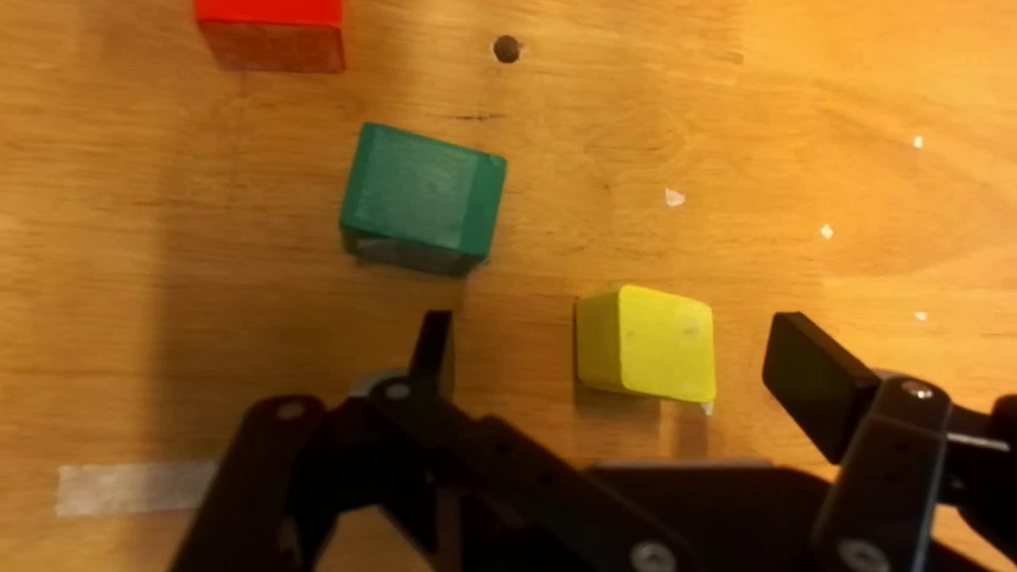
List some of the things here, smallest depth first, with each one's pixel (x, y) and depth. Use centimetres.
green block: [411, 201], 14.5 cm
red block: [302, 36], 16.1 cm
yellow block: [631, 338], 16.4 cm

